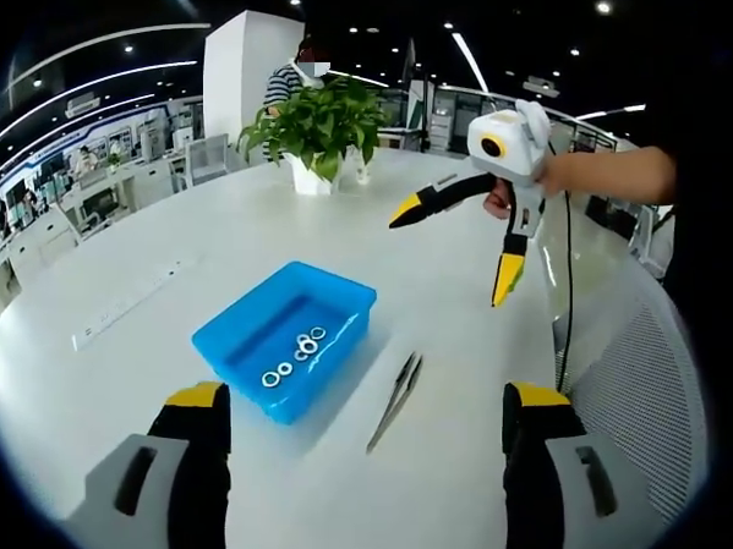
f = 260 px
### Estimate the camera's range to point column 398, row 386.
a: 24.9in
b: 15.3in
c: 9.4in
c

### How far away does point column 518, row 182 sit from the point where this was shot?
a: 4.6in
b: 1.4in
c: 2.5in
d: 8.5in
d

### Estimate how far from the lens point column 327, row 187 is.
a: 235.5in
b: 114.9in
c: 27.3in
d: 56.1in
c

### Tell me the distance from the camera to point column 165, row 120.
a: 343.5in
b: 121.4in
c: 204.2in
d: 72.2in
b

### Can you see whether point column 540, row 163 or point column 537, row 358 is farther from the camera?
a: point column 537, row 358
b: point column 540, row 163
a

### Less than 20in between the lens and point column 532, row 375?
a: Yes
b: No
a

